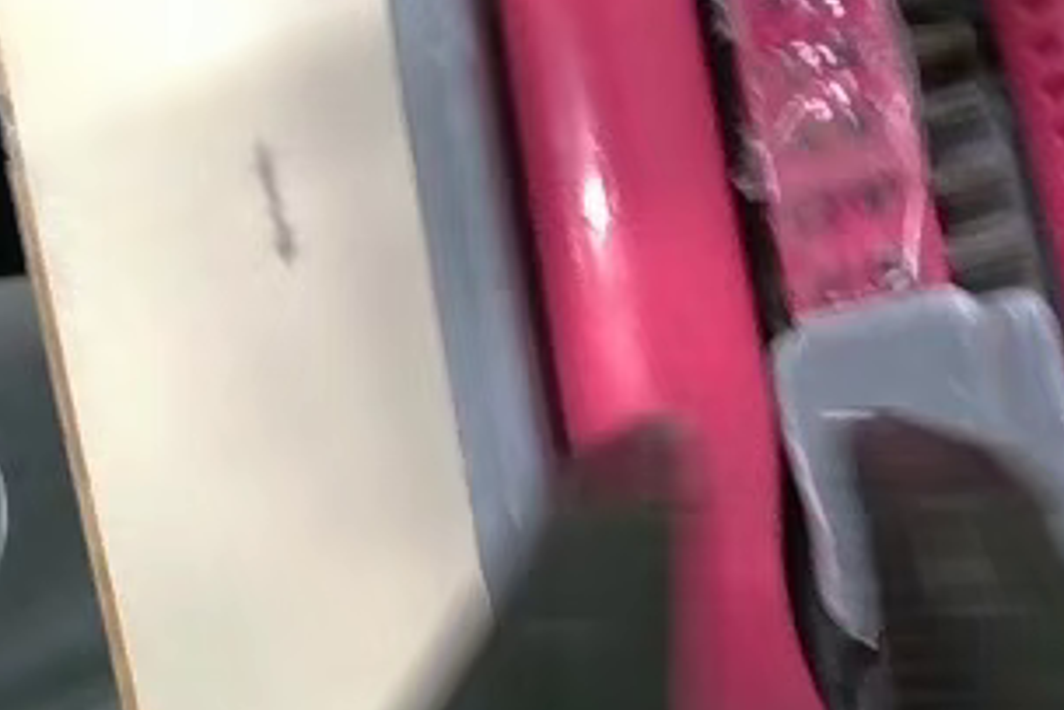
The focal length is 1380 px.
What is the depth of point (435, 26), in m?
0.147
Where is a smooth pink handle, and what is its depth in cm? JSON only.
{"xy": [635, 239], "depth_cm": 13.6}
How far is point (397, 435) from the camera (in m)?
0.160
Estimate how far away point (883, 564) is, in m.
0.086
